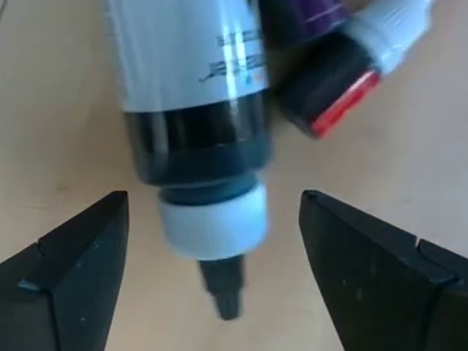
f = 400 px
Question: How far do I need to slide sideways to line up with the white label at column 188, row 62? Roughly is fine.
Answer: Left by 1 centimeter

